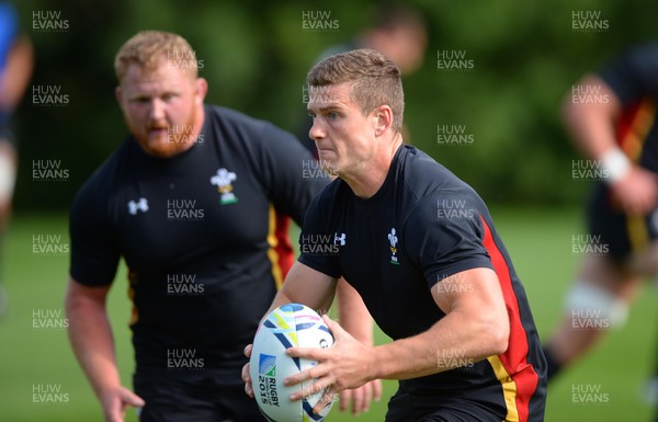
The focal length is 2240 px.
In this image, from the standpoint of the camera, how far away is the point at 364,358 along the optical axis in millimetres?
8078

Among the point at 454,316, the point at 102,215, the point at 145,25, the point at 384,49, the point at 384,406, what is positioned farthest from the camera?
the point at 145,25

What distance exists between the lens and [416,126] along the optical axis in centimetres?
5062

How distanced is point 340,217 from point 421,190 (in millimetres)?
783

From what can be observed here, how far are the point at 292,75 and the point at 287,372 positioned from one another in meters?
41.4

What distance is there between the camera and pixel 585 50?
5444cm

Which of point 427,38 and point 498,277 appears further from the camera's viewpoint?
point 427,38

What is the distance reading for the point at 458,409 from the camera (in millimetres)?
8773

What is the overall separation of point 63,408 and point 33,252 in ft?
66.9

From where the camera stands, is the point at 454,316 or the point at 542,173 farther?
the point at 542,173

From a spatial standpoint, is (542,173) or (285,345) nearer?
(285,345)

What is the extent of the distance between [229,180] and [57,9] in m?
39.5

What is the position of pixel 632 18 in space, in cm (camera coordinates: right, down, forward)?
(743, -473, 5497)

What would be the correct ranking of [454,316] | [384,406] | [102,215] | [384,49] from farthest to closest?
[384,49], [384,406], [102,215], [454,316]

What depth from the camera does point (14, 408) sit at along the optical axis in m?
16.6

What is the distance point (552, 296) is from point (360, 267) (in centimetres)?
1748

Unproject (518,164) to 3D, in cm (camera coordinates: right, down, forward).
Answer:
(440, -107, 5222)

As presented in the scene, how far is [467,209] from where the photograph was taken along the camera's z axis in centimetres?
846

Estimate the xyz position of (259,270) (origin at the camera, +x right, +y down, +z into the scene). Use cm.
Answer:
(-36, 30, 1145)

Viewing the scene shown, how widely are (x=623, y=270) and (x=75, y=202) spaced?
629 cm

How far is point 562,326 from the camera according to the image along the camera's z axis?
54.2 ft

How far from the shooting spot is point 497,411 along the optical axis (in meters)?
8.81

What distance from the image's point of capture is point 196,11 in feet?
160
